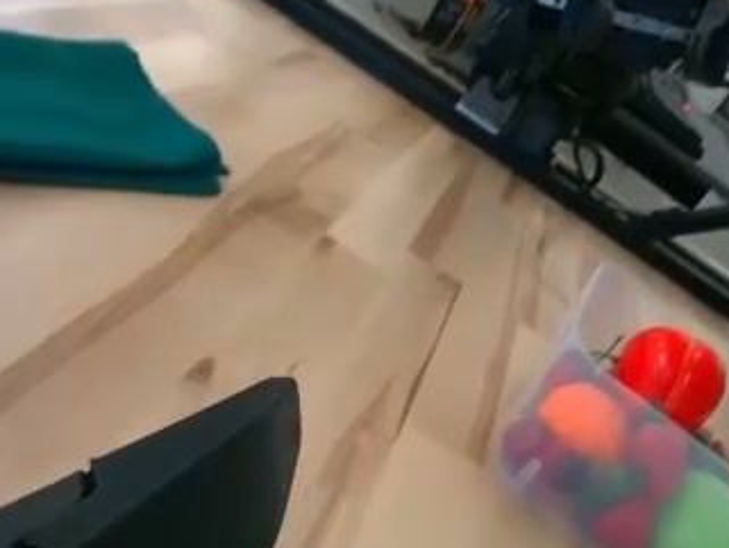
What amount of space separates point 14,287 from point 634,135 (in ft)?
1.91

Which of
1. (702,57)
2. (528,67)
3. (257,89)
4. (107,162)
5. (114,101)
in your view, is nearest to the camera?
(107,162)

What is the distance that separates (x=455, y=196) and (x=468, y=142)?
0.286ft

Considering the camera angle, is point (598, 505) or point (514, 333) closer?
point (598, 505)

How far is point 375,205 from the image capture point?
1.250 feet

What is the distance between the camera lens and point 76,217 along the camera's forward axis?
28.1 centimetres

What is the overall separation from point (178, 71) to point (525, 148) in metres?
0.30

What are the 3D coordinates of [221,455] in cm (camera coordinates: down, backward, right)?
(2.0, -8.6, -1.6)

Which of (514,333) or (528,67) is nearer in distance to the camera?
(514,333)

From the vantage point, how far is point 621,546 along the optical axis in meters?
0.27

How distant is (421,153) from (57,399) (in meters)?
0.28

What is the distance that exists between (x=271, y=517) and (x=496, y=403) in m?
0.22

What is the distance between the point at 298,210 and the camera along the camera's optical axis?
0.35 m

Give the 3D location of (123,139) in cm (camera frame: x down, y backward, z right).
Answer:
(-5.5, -32.6, -9.7)

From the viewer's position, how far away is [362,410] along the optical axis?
0.27 metres

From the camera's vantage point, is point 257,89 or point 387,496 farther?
point 257,89

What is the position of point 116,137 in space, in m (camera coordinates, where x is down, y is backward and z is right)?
(-0.056, -0.326, -0.100)

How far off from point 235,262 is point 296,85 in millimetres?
174

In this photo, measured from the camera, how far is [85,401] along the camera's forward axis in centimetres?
22.8

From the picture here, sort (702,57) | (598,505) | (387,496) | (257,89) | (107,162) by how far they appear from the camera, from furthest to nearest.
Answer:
(702,57) > (257,89) > (107,162) > (598,505) > (387,496)

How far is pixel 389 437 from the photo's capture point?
26.9 centimetres

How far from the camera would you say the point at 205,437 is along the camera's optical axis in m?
0.09

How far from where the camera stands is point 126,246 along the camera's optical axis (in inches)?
11.08
